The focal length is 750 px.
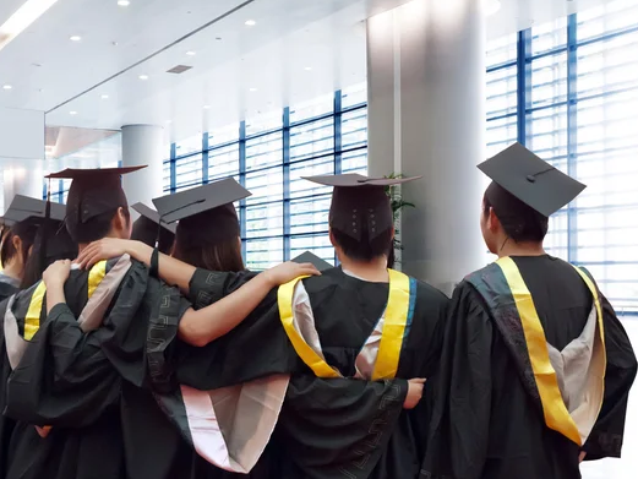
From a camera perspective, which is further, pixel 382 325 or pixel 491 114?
pixel 491 114

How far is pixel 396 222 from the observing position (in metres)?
10.7

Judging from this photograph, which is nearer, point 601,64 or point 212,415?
point 212,415

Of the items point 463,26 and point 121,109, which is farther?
point 121,109

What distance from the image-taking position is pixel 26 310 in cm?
270

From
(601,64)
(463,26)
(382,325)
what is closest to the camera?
(382,325)

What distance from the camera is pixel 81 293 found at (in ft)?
8.65

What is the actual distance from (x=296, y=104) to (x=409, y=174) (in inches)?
344

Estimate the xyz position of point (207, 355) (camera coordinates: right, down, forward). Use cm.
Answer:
(-36, 38, 245)

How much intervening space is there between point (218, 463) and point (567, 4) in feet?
32.6

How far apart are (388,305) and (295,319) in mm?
293

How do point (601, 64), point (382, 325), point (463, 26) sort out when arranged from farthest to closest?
point (601, 64), point (463, 26), point (382, 325)

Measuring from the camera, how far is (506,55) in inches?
615

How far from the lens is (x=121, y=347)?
7.99 ft

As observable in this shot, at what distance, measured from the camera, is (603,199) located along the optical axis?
15676 millimetres

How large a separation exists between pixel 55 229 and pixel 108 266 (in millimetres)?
908

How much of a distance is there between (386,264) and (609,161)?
46.9ft

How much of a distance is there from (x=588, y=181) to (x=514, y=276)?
14.3m

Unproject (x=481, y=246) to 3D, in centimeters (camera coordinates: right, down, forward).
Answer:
(225, 10, 1029)

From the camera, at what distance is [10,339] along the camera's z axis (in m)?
2.65

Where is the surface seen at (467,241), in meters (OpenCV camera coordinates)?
(2.01, 0.03, 10.09)

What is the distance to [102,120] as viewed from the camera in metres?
17.9

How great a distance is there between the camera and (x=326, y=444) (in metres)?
2.33
